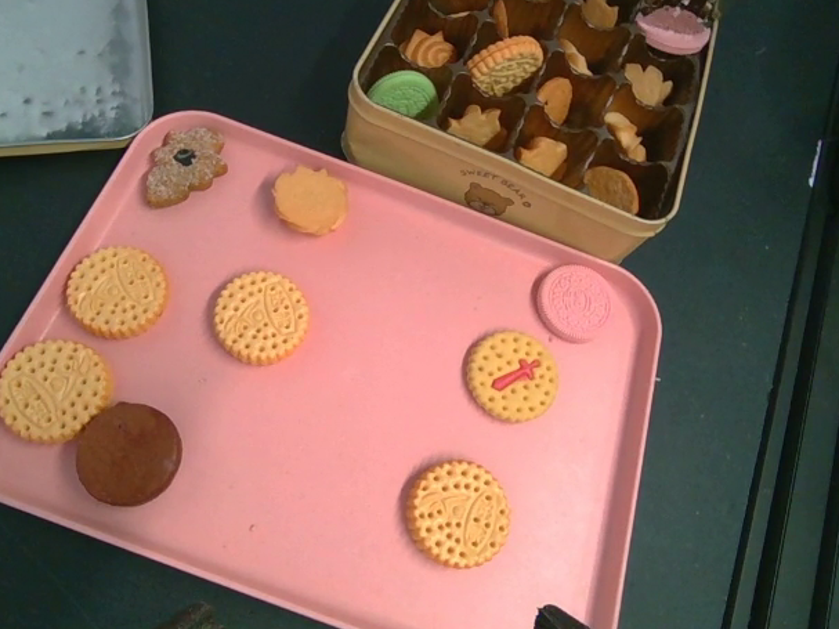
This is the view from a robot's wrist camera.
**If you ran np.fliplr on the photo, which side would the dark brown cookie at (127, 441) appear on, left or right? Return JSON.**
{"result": "right"}

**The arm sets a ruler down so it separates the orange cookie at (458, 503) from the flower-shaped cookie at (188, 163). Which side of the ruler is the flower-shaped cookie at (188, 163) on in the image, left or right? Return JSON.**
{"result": "left"}

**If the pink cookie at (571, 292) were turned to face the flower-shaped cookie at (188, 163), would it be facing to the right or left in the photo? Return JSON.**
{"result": "left"}

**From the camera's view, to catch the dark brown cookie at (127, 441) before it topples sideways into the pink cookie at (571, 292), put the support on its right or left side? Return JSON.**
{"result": "right"}

